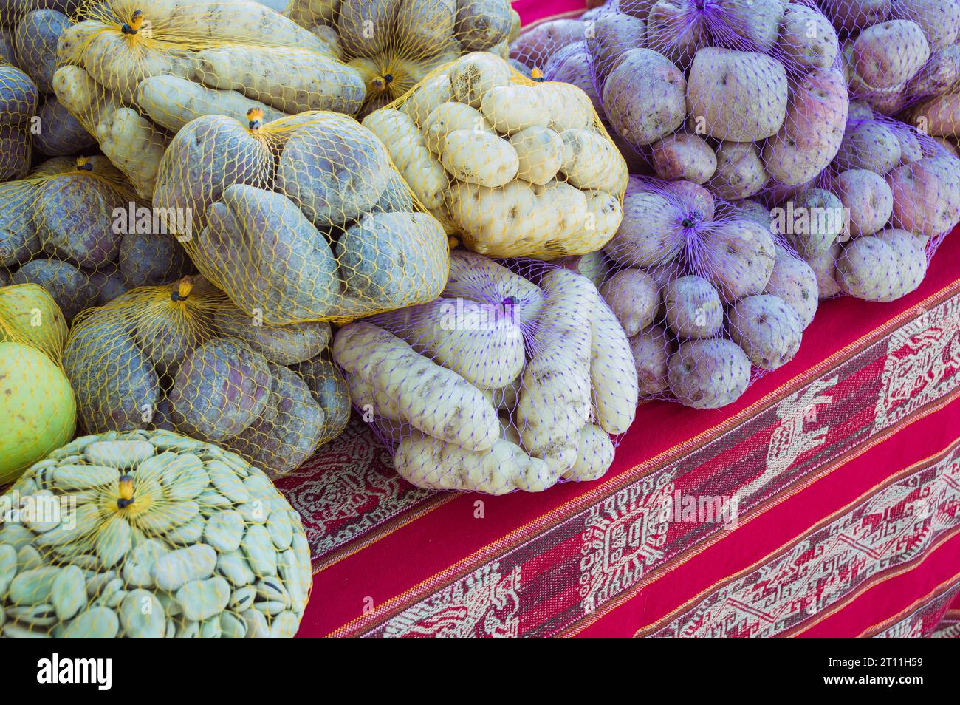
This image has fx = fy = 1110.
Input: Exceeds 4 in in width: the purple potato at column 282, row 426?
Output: no
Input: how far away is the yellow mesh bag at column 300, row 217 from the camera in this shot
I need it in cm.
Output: around 83.2 cm
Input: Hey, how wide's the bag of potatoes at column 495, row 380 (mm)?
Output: around 237 mm
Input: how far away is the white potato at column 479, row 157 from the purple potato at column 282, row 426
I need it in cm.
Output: around 26.9 cm
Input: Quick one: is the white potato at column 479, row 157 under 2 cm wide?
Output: no
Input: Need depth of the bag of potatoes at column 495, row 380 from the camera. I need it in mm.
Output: around 901 mm
